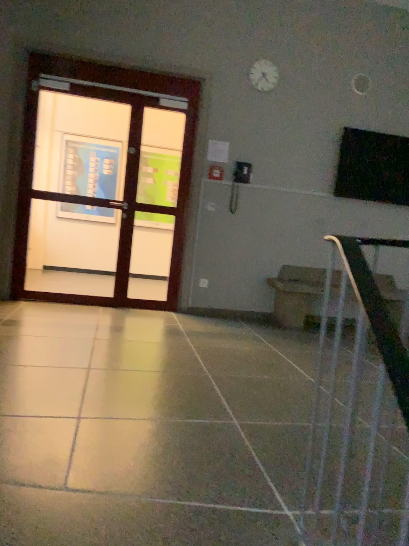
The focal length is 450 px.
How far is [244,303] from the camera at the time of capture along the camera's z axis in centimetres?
490

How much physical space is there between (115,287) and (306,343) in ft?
6.63

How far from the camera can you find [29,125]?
4375 millimetres

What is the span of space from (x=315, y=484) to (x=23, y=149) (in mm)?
3983

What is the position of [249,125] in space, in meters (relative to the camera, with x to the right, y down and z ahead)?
(0.48, -1.48, 4.74)

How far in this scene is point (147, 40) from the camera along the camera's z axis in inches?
175

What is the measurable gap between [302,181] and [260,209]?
22.1 inches

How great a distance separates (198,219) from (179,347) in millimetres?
1778

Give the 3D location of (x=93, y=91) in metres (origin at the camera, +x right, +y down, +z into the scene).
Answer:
(-1.08, -1.72, 4.45)

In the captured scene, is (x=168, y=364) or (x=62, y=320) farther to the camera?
(x=62, y=320)

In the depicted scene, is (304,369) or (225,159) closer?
(304,369)

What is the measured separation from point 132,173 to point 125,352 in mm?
2184

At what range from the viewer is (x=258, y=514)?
1.43 m

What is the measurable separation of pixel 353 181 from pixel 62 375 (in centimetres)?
374

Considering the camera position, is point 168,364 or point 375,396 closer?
point 375,396

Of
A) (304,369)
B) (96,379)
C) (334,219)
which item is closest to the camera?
(96,379)

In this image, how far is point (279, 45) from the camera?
15.4 ft

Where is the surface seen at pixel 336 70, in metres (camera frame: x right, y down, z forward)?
(1.41, -2.09, 4.80)

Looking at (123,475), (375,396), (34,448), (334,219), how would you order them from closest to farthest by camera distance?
(375,396), (123,475), (34,448), (334,219)

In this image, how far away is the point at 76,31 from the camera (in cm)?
433

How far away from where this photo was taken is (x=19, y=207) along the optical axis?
172 inches

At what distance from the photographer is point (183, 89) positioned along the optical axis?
15.0 ft

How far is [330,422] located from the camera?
1502mm
